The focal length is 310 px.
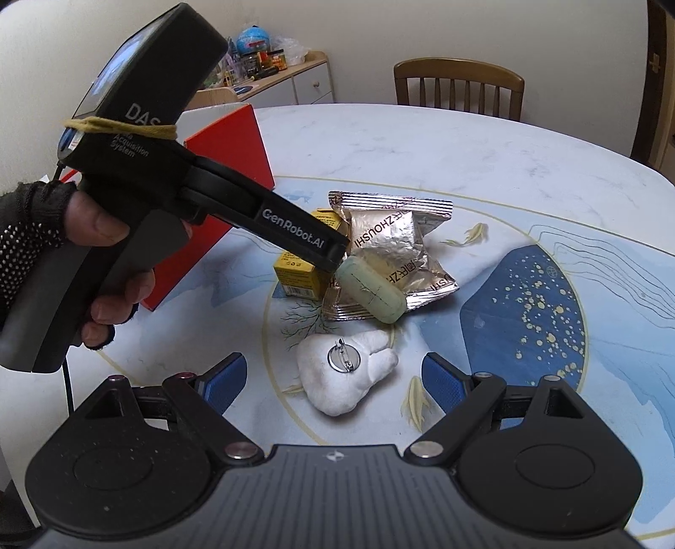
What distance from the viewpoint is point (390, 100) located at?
106.8 centimetres

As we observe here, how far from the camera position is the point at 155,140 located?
107 millimetres

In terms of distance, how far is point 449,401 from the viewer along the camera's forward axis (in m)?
0.101

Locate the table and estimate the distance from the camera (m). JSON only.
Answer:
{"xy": [379, 139], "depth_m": 0.412}

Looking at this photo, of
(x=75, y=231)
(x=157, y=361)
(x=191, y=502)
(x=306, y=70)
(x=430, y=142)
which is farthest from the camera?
(x=306, y=70)

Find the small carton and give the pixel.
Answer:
[301, 270]

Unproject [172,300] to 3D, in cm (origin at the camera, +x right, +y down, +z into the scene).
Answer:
(-14.3, 1.6, 25.3)

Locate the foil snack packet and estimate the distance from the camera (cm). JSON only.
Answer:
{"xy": [392, 236], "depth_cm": 20.4}

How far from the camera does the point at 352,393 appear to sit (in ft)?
0.517

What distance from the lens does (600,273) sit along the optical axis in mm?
201

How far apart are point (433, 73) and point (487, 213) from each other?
33.83 inches

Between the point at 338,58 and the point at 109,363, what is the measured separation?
1.237 metres

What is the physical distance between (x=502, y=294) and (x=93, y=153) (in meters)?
0.255

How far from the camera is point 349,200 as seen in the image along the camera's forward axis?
23.7 centimetres

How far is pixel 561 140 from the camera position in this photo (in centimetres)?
37.7

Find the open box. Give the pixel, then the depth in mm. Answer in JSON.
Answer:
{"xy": [236, 144], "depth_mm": 280}

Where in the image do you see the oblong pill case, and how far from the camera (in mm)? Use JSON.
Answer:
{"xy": [371, 291], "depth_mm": 195}

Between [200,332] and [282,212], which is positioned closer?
[282,212]

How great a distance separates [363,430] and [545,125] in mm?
1228

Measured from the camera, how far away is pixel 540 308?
0.193 metres

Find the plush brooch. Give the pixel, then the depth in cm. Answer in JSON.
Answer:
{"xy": [341, 375], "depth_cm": 15.9}

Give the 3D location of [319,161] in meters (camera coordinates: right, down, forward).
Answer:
(-0.019, -0.154, 0.385)

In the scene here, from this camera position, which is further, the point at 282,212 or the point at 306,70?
the point at 306,70
